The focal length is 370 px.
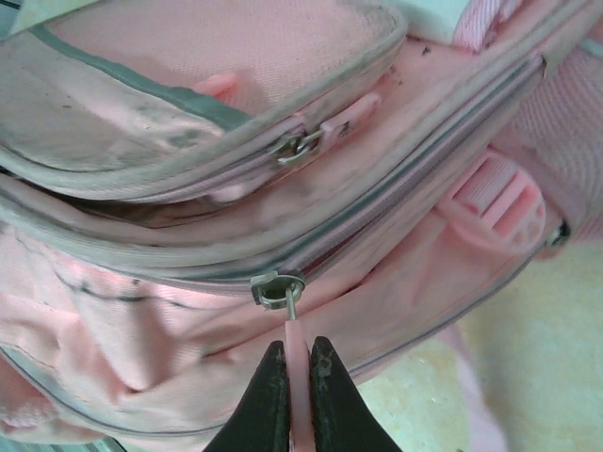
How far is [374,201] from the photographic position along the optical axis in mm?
164

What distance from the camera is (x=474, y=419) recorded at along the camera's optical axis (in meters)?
0.219

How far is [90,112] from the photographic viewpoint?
0.654 feet

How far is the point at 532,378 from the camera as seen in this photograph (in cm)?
21.2

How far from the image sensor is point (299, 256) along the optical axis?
0.153 m

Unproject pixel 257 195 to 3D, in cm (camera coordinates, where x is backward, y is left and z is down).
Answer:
(-16.7, 2.1, -1.4)

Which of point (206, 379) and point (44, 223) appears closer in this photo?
point (44, 223)

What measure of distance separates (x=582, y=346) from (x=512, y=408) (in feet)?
0.175

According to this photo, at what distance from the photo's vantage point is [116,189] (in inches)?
6.06

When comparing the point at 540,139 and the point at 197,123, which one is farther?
the point at 540,139

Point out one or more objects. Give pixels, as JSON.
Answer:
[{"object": "pink buckle", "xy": [495, 202]}, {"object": "bag", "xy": [188, 75]}]

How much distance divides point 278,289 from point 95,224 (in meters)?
0.082

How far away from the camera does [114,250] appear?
149mm

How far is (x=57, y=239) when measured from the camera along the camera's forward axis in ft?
0.492

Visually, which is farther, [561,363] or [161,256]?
[561,363]

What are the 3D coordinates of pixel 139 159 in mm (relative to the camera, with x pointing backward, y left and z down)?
(-161, 72, -29)

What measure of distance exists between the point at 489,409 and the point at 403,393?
0.050 m

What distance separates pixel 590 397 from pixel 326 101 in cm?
21.3
